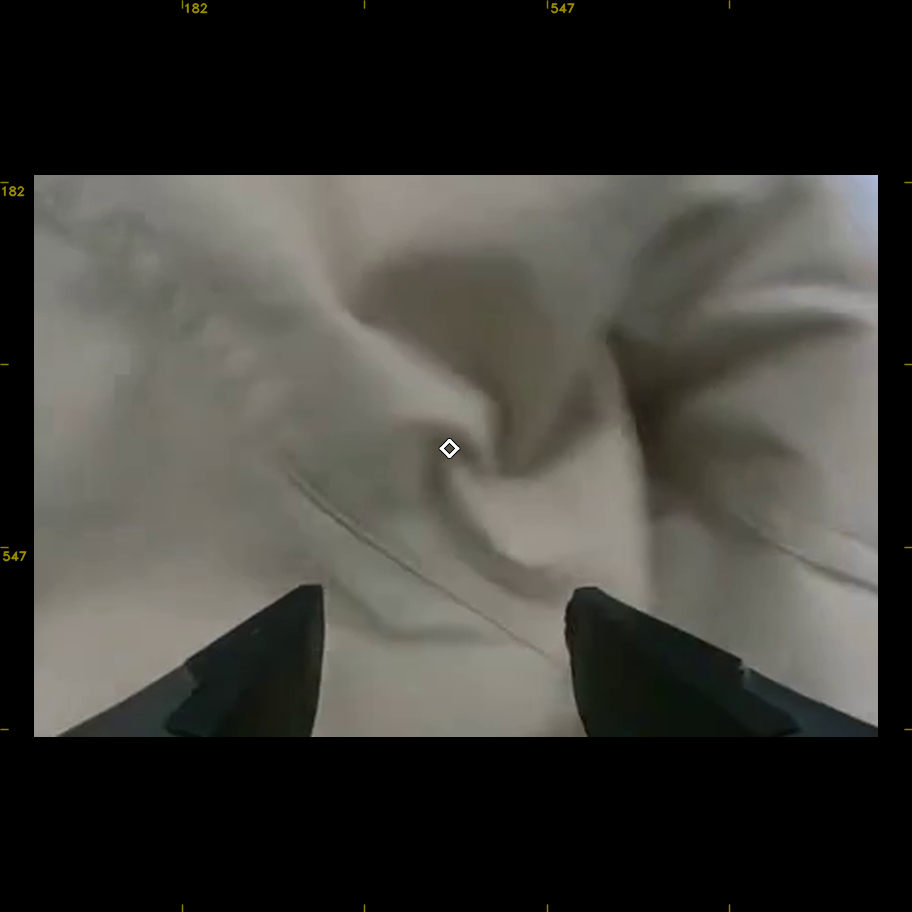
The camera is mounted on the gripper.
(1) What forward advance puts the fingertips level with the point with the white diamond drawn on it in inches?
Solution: 5.1 inches
